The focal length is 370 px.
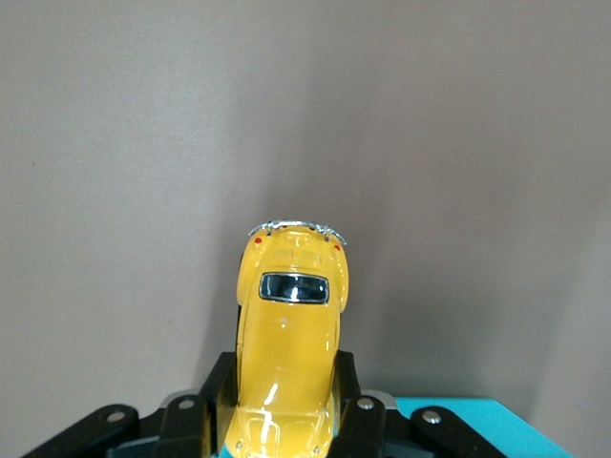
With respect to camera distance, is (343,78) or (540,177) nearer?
(343,78)

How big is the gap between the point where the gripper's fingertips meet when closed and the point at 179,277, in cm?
16.0

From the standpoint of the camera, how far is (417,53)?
0.975 ft

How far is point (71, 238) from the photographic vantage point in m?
0.274

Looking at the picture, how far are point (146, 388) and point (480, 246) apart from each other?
1.026 feet

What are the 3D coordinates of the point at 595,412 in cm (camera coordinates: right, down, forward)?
(30.3, 19.0, 38.8)

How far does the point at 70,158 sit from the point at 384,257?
255 mm

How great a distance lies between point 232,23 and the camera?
0.886 ft

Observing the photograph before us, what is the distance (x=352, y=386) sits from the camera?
130 mm

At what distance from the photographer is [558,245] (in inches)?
13.69

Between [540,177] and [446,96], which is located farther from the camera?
[540,177]

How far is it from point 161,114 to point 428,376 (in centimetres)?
32.1

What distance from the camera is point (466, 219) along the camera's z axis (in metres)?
0.327

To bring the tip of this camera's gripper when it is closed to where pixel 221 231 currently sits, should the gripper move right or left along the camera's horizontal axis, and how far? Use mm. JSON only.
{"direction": "left", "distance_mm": 59}

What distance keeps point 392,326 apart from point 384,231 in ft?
0.287

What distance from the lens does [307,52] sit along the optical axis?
0.926 ft

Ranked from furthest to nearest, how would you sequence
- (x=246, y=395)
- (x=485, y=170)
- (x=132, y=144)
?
(x=485, y=170)
(x=132, y=144)
(x=246, y=395)

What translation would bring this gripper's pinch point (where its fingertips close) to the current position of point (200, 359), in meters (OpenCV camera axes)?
(-0.079, 0.042, 0.141)

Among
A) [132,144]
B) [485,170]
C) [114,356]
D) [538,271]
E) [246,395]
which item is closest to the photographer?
[246,395]

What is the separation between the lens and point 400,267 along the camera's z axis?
323 millimetres

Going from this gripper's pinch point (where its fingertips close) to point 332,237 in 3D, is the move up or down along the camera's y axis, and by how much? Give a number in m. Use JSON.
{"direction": "up", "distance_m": 0.060}

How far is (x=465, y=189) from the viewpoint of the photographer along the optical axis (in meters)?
0.322

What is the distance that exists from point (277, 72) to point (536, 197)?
10.01 inches

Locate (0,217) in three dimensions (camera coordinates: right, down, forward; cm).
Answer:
(-22.1, -1.2, 26.3)

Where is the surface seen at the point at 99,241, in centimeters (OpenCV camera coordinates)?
(-15.8, 0.7, 27.8)

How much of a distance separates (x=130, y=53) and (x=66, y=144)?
0.080 metres

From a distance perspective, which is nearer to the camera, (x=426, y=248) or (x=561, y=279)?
(x=426, y=248)
